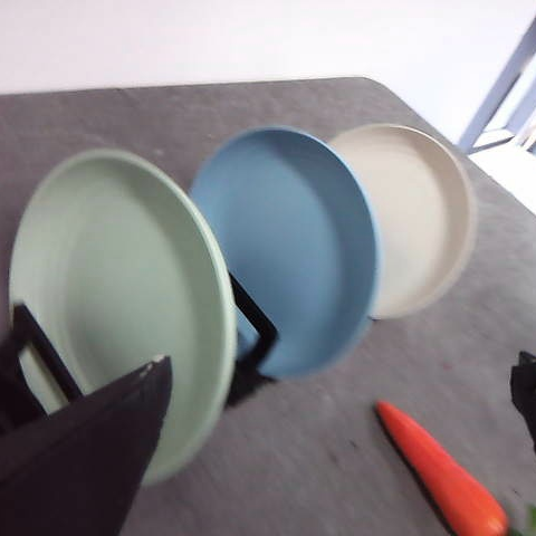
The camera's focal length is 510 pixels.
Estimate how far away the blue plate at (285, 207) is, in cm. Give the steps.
Real size: about 20.4 cm
Edge pixels: (252, 131), (341, 355)
Size in the image = sqrt((341 - 252)^2 + (355 - 131)^2) = 241 px
Depth = focal length * real size / size in the image = 510 * 20.4 / 241 = 43.2 cm
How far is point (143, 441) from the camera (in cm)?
11.5
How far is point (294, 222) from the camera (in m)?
0.450
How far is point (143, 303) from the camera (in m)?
0.347
